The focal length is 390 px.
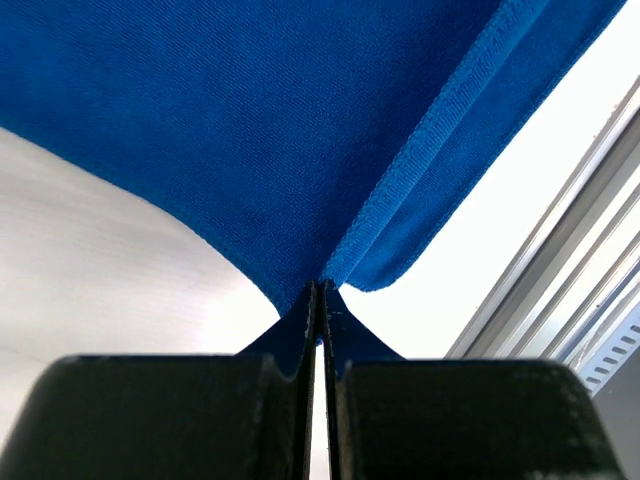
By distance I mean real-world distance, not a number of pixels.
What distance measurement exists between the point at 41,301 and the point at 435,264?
0.213 metres

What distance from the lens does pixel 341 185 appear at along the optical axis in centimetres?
15.6

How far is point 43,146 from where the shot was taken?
149 millimetres

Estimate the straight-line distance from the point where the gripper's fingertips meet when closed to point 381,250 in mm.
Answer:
56

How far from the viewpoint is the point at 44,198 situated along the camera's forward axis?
168 mm

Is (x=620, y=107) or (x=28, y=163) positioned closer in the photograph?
(x=28, y=163)

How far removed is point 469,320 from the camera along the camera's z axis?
0.864 feet

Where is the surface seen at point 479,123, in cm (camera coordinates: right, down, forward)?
(7.6, -5.7, 18.4)

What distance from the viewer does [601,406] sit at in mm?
342

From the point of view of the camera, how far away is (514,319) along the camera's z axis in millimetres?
277

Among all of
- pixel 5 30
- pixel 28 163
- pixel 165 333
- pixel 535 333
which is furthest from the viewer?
pixel 535 333

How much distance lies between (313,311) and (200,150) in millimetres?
83

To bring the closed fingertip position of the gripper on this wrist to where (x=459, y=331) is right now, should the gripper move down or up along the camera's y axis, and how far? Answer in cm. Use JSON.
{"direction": "down", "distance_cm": 4.4}

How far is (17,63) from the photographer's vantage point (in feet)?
0.438

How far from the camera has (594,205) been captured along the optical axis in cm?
24.9

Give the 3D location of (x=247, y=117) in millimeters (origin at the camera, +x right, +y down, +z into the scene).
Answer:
(-29, -48, 150)

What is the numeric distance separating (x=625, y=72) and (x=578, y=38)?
50 millimetres

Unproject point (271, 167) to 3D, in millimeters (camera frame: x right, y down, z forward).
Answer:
(-20, -30, 155)

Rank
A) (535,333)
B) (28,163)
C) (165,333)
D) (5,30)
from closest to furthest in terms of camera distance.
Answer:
1. (5,30)
2. (28,163)
3. (165,333)
4. (535,333)

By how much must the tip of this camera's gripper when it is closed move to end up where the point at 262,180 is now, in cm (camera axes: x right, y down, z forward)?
(-2.2, -4.2, 0.6)

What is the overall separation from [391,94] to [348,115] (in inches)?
0.75

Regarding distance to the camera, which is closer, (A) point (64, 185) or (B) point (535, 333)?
(A) point (64, 185)

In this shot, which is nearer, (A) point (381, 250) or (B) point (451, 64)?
(B) point (451, 64)

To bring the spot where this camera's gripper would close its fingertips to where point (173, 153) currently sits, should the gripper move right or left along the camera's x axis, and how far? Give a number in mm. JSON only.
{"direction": "left", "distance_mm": 57}

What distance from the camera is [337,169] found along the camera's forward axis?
0.156 metres

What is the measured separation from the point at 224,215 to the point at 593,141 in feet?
0.707

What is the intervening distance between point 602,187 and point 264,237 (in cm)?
22.4
